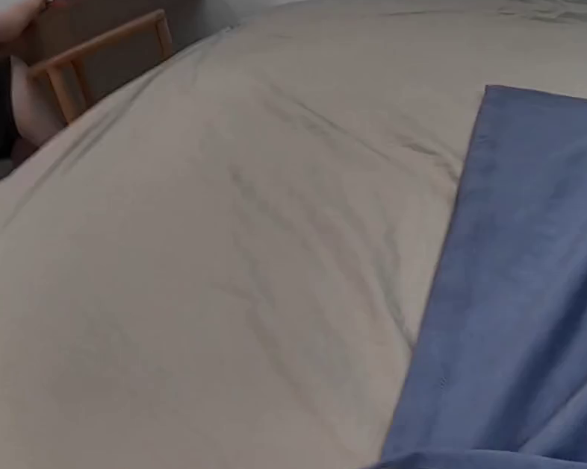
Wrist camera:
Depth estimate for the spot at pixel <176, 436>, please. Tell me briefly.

20.7 cm from the camera.

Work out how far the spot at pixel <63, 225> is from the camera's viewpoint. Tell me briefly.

About 42.5 cm.

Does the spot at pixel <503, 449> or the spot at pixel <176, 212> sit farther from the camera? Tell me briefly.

The spot at pixel <176, 212>, I'd say.

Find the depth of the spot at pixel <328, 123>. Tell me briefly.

Roughly 44.3 cm from the viewpoint.

